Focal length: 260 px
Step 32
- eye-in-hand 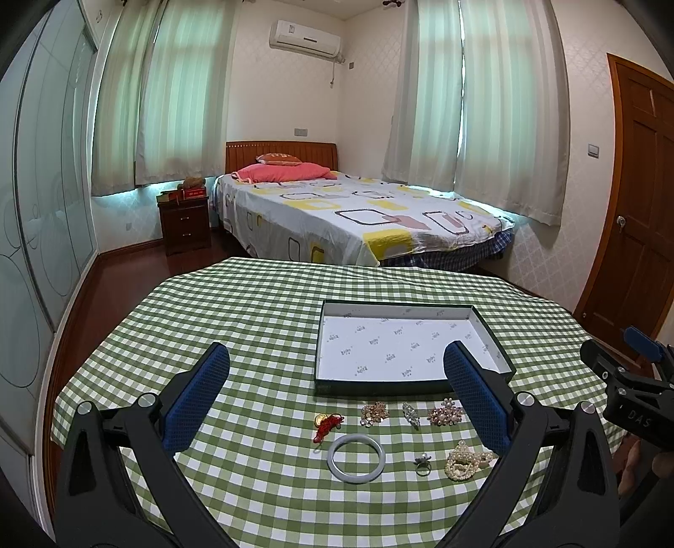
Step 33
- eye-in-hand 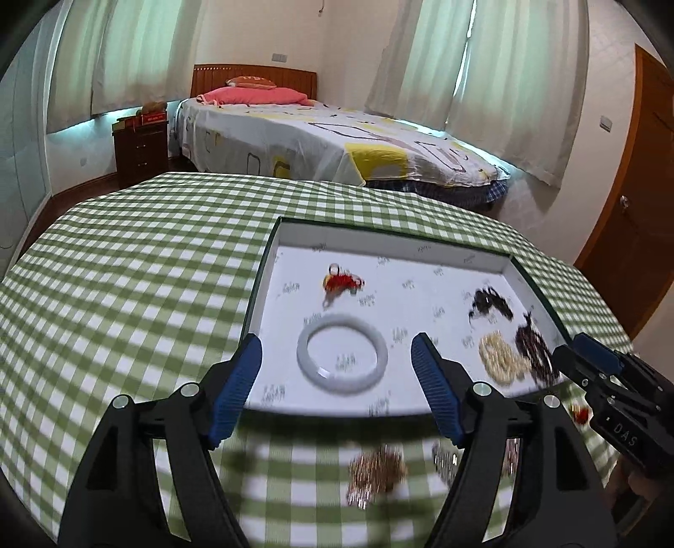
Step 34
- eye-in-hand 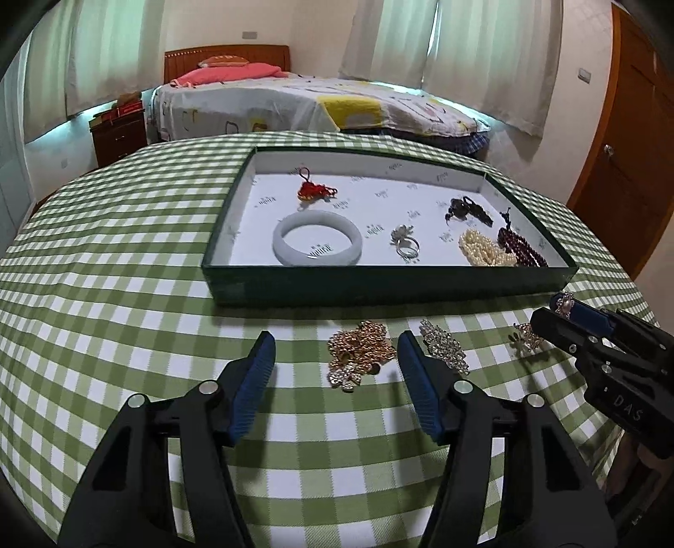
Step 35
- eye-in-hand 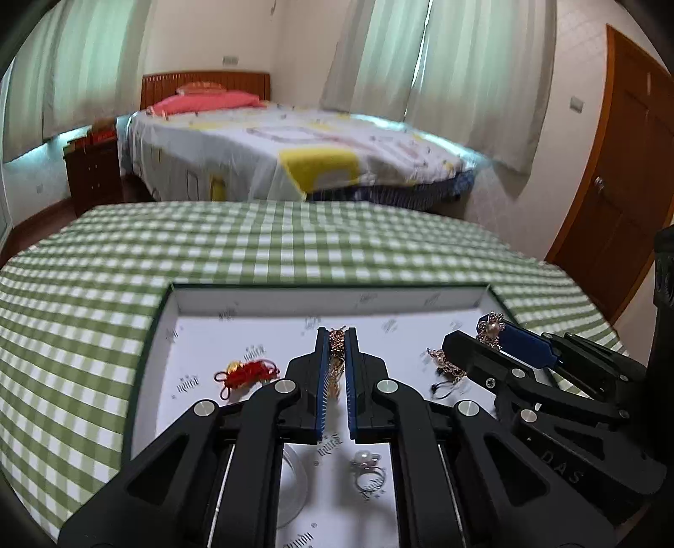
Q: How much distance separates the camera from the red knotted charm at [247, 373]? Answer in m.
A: It's 0.165 m away.
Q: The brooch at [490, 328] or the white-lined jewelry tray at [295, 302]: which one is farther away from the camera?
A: I think the white-lined jewelry tray.
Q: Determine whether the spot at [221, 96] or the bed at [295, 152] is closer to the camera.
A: Should be the bed at [295, 152].
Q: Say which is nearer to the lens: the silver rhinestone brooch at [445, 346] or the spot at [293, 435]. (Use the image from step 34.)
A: The spot at [293, 435], by the look of it.
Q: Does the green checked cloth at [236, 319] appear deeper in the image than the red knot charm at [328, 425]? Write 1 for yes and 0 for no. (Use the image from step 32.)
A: 1
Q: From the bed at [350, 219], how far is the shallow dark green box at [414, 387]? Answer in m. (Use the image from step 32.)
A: Around 0.732 m, point to point.
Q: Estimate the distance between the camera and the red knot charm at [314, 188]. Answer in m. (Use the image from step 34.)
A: Estimated at 0.249 m.
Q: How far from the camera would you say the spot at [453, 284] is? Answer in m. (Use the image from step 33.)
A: It's 0.293 m away.
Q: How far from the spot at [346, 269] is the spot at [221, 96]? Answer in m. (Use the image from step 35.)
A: It comes to 2.077 m.
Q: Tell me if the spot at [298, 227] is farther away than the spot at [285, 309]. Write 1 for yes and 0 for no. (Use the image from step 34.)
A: 1
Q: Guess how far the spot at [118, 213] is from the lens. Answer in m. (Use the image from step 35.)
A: 0.338 m, roughly.
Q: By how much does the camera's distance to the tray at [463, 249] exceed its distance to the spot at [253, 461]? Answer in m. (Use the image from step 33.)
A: 0.196 m, approximately.
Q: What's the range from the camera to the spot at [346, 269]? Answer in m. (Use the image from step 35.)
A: 0.302 m or so.
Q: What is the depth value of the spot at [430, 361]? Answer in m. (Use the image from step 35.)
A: 0.211 m, roughly.
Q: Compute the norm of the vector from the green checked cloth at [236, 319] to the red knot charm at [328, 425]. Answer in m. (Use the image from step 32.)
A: Around 0.293 m, point to point.
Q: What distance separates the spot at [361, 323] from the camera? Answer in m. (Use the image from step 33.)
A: Maybe 0.212 m.
